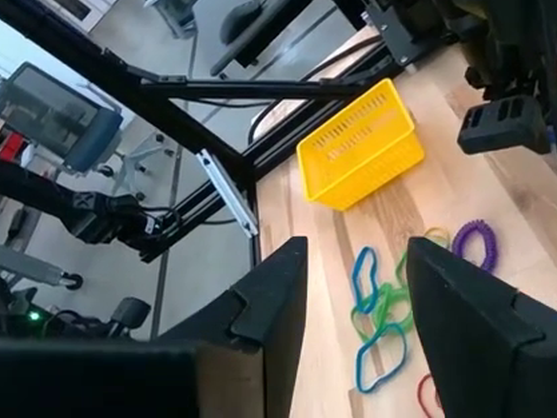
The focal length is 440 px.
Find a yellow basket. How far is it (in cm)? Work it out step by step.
Position in the image: (347, 152)
Opposite edges: (304, 183), (409, 115)
Apparent size = sqrt((409 - 304)^2 + (183 - 115)^2) = 125 px
Physical size ≈ 15.9 cm
Distance from the camera = focal length * physical size / apparent size = 440 * 15.9 / 125 = 56.0 cm
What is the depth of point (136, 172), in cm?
351.9
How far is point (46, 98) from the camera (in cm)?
317.8
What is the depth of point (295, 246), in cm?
9.8
